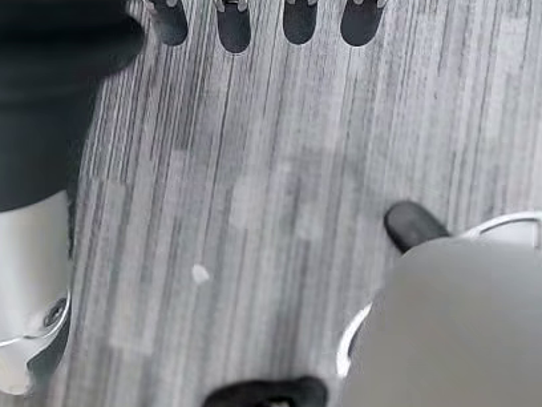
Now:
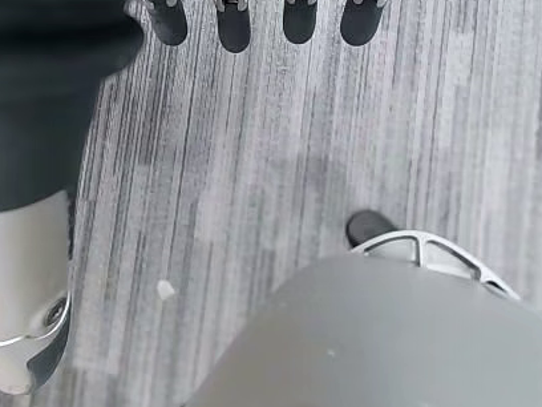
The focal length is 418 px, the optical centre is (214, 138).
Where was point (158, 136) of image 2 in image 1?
[195, 121]
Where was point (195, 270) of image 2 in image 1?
[230, 256]
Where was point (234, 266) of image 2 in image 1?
[269, 253]
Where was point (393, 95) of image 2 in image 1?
[439, 83]
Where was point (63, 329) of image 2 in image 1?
on the gripper
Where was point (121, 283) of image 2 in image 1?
[156, 266]
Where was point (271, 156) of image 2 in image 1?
[309, 143]
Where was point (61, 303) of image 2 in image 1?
on the gripper
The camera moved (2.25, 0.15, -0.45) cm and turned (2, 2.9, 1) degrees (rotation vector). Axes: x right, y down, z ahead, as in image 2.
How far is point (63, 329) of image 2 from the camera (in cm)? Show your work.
Match in image 1: it moves with the camera, so can't triangulate
Estimated depth ≈ 10.0 cm
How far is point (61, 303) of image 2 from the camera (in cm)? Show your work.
Match in image 1: it moves with the camera, so can't triangulate
Estimated depth ≈ 9.1 cm
